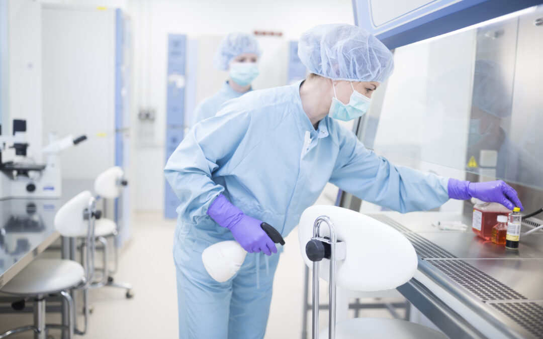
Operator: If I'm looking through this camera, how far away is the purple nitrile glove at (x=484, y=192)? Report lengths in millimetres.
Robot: 1914 millimetres
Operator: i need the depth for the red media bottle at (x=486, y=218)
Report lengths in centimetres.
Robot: 200.4 centimetres
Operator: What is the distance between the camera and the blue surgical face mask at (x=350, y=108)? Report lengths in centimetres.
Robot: 182.5 centimetres
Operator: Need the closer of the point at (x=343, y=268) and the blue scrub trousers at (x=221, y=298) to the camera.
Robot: the point at (x=343, y=268)
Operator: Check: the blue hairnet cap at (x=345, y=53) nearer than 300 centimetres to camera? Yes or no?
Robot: yes
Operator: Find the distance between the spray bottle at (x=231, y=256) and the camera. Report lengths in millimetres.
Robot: 1736 millimetres
